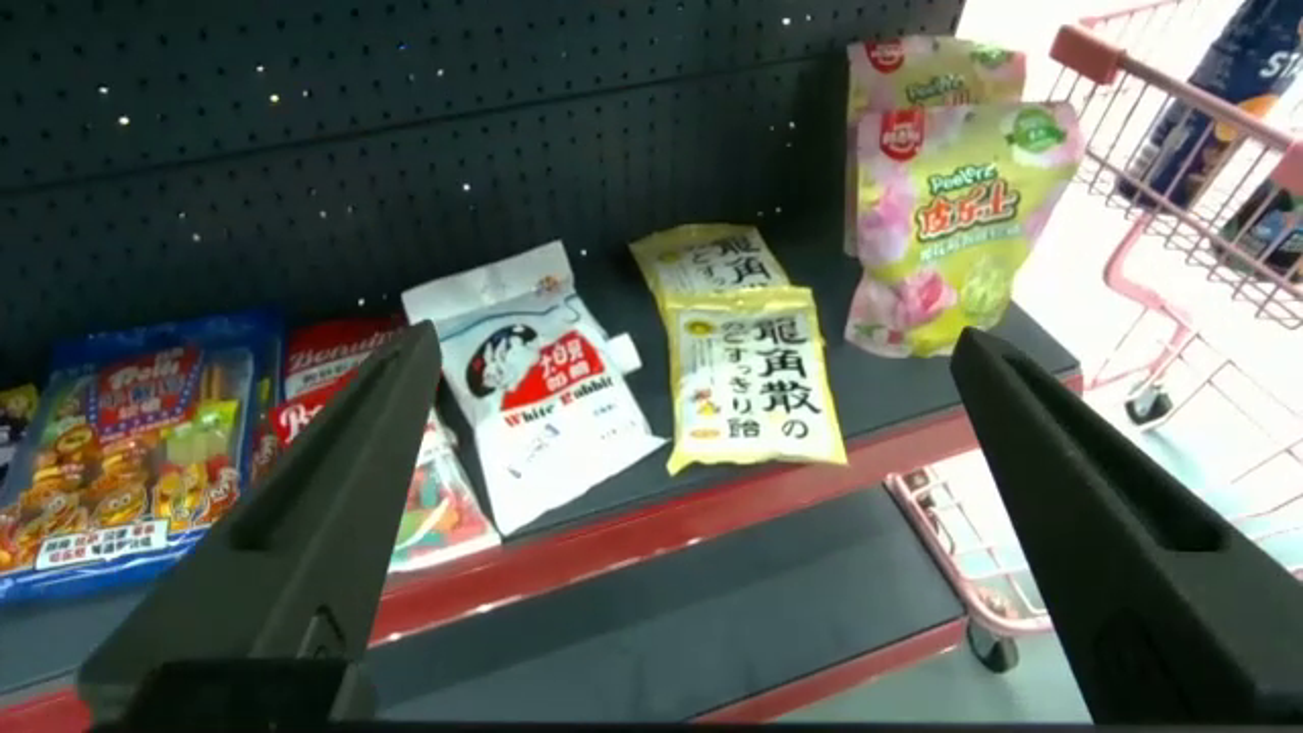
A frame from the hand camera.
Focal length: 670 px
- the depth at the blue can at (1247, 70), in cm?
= 48.1
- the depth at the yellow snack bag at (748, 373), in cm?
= 53.0
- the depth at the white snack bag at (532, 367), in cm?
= 50.9
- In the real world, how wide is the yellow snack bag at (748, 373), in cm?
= 12.2
